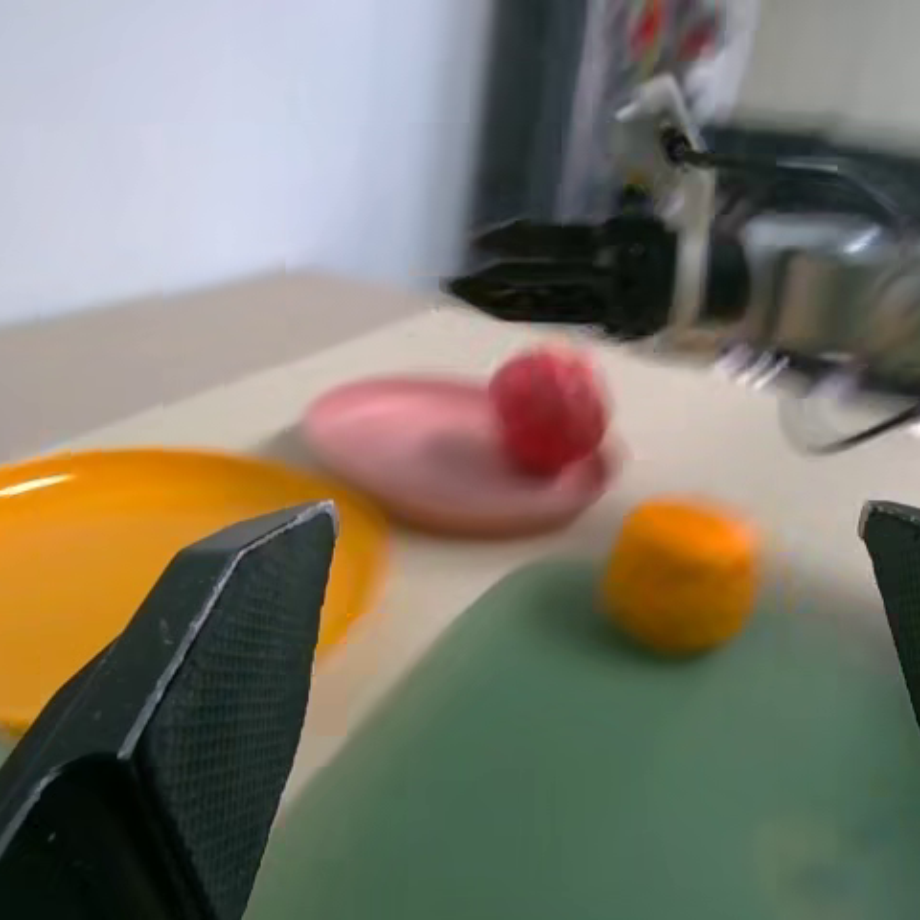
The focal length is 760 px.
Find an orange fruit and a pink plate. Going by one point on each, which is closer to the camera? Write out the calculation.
Orange fruit: pixel (677, 585), depth ~ 31.3 cm
Pink plate: pixel (413, 439), depth ~ 48.8 cm
Comparison: 31.3 < 48.8
Answer: orange fruit
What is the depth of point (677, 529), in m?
0.32
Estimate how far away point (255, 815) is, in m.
0.07
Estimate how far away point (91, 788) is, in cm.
5.5
